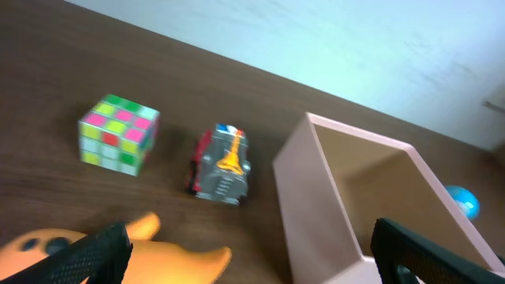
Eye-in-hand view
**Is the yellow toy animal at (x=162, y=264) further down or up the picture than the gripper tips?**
down

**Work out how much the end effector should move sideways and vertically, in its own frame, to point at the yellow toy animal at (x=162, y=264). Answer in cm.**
left: 6.3 cm, down: 8.2 cm

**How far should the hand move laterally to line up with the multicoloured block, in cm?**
left: 13.3 cm

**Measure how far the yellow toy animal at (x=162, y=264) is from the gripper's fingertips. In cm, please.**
11.5 cm

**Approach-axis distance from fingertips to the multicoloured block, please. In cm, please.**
16.2 cm

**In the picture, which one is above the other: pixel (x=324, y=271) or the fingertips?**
the fingertips

